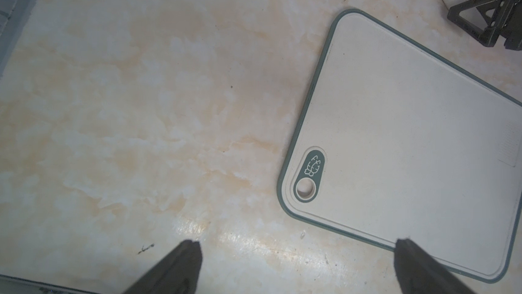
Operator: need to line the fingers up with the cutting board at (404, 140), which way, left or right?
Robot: right
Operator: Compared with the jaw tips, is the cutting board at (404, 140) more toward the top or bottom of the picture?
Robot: Top
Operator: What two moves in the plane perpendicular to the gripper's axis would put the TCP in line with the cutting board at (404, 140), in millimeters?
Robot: right 172; down 71
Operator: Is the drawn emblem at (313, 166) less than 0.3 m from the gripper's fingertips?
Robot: Yes
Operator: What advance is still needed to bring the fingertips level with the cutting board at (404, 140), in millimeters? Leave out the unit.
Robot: 192
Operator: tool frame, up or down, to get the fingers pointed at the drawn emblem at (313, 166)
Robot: down
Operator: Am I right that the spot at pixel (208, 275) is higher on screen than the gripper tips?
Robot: No
